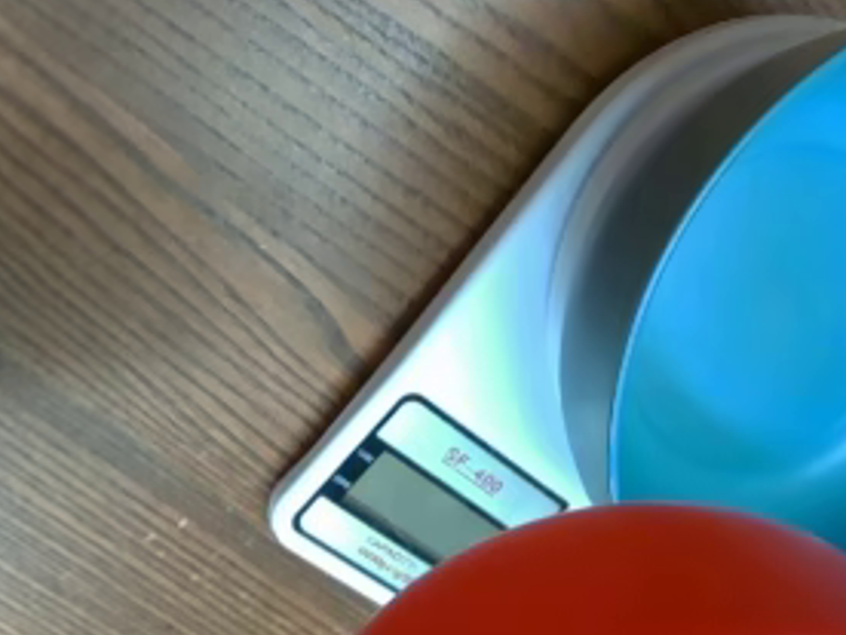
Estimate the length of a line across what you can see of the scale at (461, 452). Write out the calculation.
Physical size ≈ 20.8 cm
Edges: (360, 591), (826, 21)
Size in the image = √((826 - 360)² + (591 - 21)²) = 736 px
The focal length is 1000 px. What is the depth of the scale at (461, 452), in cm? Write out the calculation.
Distance from the camera = focal length × physical size / size in the image = 1000 × 20.8 / 736 = 28.3 cm
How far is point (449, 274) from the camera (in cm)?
29.6
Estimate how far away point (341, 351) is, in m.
0.30
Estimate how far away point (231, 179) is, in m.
0.27
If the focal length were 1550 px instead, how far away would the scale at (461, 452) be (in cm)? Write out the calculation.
Distance from the camera = focal length × physical size / size in the image = 1550 × 20.8 / 736 = 43.8 cm
